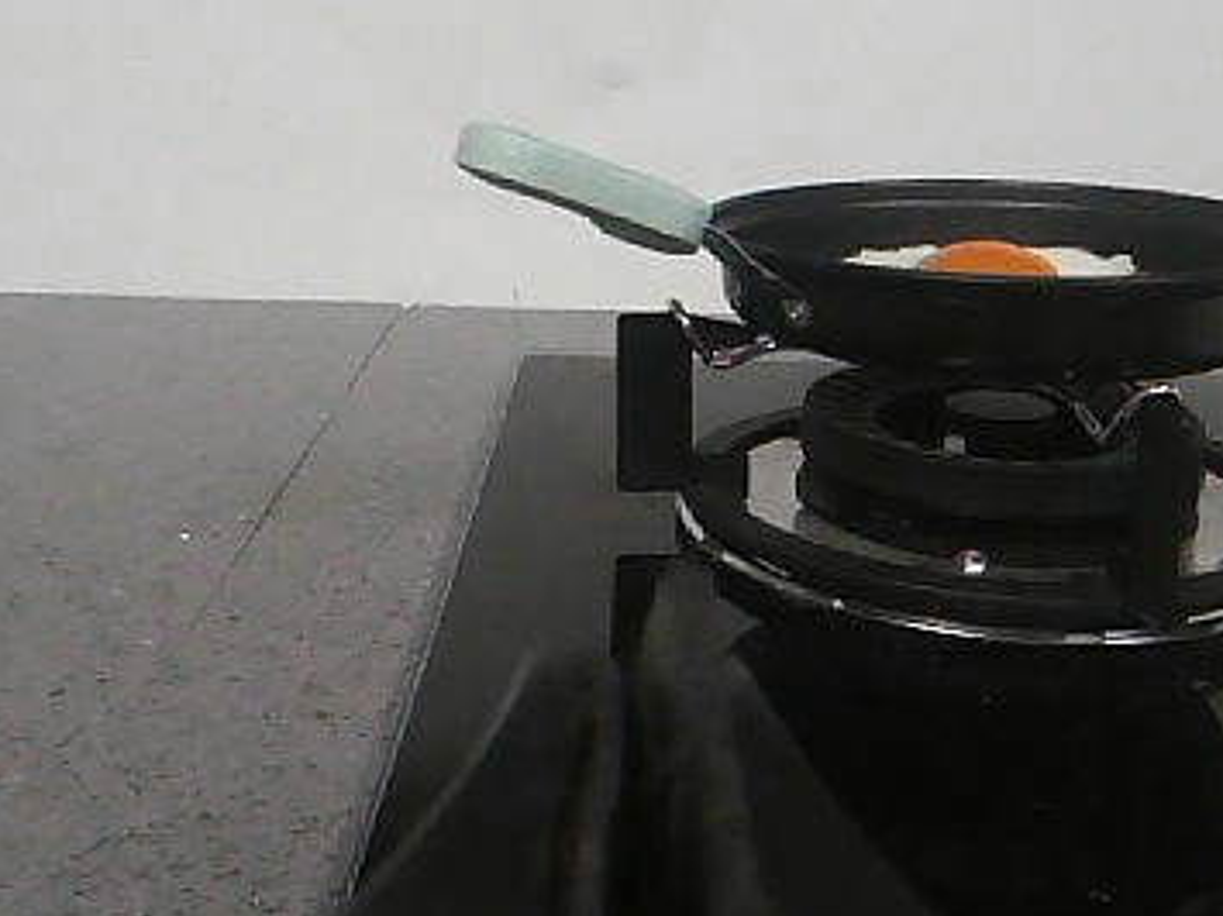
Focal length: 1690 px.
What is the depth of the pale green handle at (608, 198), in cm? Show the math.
Real size ≈ 6.3 cm
Edge pixels: (458, 145), (705, 233)
Size in pixels = √((705 − 458)² + (233 − 145)²) = 262 px
Depth = focal length × real size ÷ size in pixels = 1690 × 6.3 ÷ 262 = 40.6 cm
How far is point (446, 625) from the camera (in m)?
0.41
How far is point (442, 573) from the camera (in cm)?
45.2
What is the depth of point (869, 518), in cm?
44.2
